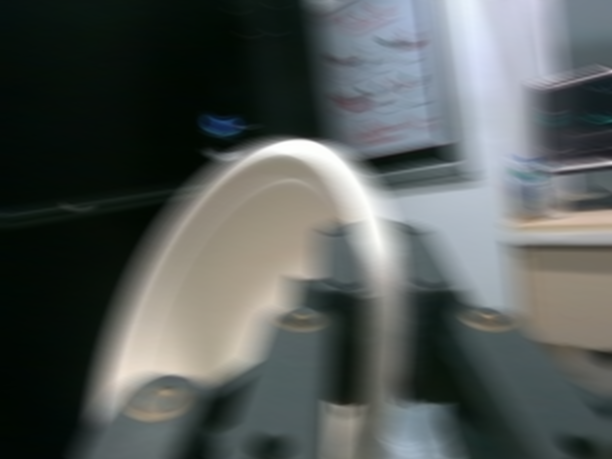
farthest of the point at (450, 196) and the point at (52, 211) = the point at (450, 196)
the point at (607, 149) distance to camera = 1.41 m
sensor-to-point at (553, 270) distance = 1.28 m
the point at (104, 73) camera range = 1.27 m
